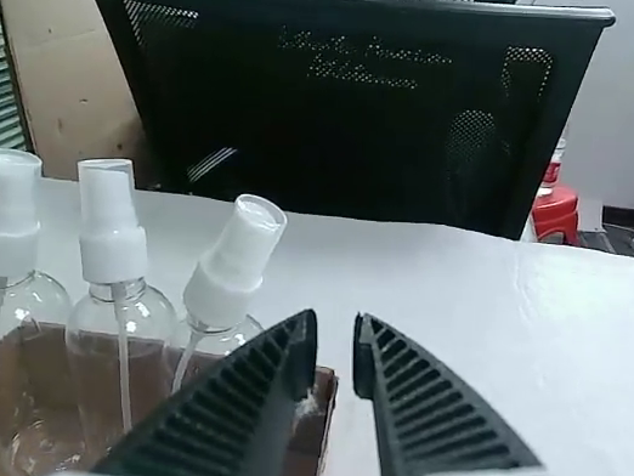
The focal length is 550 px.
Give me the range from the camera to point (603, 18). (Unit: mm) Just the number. 398
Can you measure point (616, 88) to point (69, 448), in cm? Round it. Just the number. 207
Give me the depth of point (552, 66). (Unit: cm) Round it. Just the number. 45
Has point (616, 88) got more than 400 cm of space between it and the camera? no
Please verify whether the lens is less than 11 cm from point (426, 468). yes
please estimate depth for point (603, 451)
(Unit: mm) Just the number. 277
